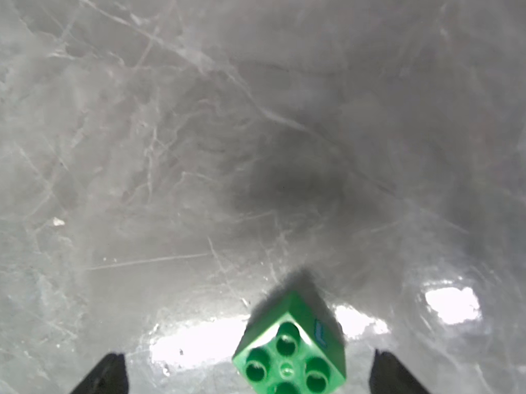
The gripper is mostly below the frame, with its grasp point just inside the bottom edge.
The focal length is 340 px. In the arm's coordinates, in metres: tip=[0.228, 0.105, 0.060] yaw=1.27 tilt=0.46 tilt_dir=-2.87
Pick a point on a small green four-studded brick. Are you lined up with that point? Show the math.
Small green four-studded brick: pixel (289, 357)
Going straight down, the gripper lands at: (274, 291)
Offset right in the image ≈ 0.008 m
Offset up in the image ≈ -0.013 m
Image right, in the arm's axes = (cos(yaw), sin(yaw)) = (cos(1.27), sin(1.27)) = (0.296, 0.955)
Image up, in the arm's axes = (-sin(yaw), cos(yaw)) = (-0.955, 0.296)
Move = offset right * image right + offset up * image up = 0.008 * (0.296, 0.955) + (-0.013) * (-0.955, 0.296) = (0.015, 0.004) m
Target = tip + move = (0.228, 0.105) + (0.015, 0.004) = (0.243, 0.109) m
Length of the move = sqrt(0.015^2 + 0.004^2) = 0.016 m
Lined up (within 0.02 m)? 0.016 < 0.02, so yes
